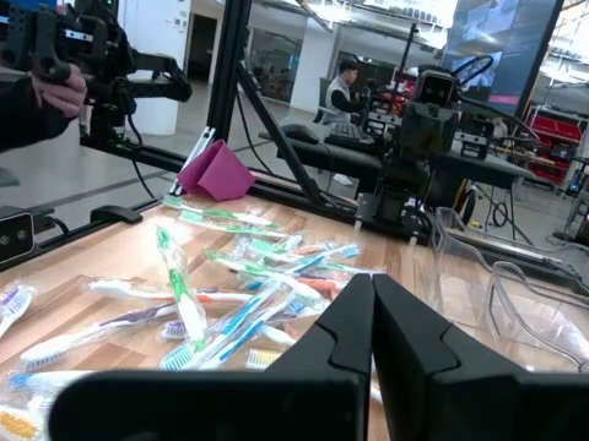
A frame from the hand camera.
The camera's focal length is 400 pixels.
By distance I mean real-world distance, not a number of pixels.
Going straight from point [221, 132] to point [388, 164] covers 321mm.
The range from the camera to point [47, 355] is 309mm.
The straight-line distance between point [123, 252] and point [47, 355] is 187mm.
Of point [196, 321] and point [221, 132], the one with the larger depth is point [221, 132].
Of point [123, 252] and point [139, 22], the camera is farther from point [139, 22].
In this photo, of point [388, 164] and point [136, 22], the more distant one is point [136, 22].
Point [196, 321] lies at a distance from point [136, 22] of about 3904mm.
